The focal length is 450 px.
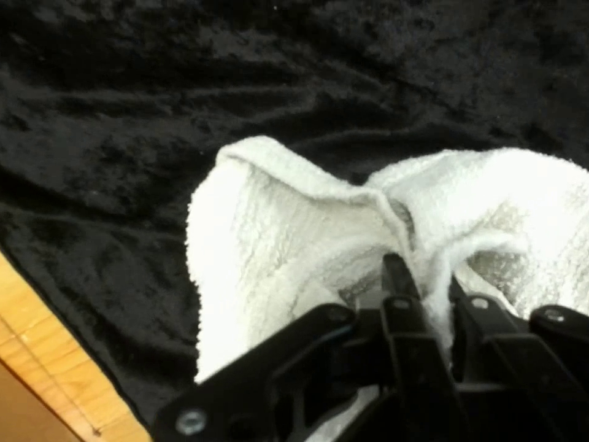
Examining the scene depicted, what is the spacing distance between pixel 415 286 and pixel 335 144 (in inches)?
2.81

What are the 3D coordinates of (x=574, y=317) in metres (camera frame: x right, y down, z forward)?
(0.074, 0.026, 0.113)

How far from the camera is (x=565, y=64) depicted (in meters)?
0.163

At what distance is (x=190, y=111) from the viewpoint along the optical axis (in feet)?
0.623

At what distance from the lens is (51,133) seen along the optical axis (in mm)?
202

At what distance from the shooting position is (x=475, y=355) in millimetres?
108

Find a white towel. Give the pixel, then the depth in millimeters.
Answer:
(546, 203), 145 millimeters

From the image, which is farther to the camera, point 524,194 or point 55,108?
point 55,108

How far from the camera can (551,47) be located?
163 millimetres

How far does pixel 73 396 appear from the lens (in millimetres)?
240

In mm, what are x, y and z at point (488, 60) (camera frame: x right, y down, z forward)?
(74, -62, 167)

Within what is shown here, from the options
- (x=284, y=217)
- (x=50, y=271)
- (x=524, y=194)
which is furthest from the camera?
(x=50, y=271)

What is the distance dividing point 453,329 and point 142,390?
16.9cm

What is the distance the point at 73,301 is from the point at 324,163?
139 mm

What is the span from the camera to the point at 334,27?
0.173m

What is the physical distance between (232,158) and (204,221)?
2.7 centimetres

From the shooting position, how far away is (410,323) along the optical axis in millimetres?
113

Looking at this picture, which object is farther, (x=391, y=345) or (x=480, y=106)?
(x=480, y=106)
